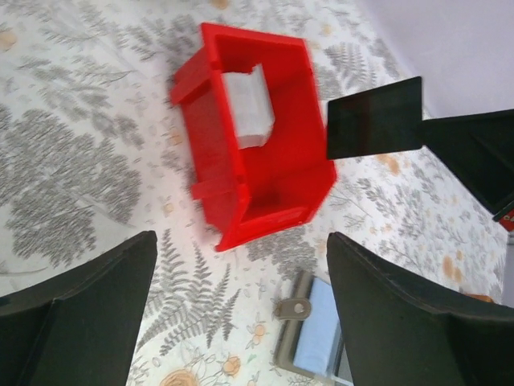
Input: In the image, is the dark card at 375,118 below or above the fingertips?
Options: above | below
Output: above
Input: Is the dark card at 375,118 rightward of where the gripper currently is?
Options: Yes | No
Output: Yes
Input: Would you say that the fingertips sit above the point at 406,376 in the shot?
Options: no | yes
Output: yes
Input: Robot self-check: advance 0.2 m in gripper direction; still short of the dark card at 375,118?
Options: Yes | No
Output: No
